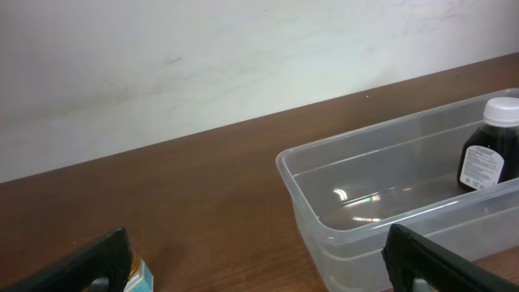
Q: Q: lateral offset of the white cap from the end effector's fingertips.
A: right 9 inches
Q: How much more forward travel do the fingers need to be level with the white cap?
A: approx. 7 inches
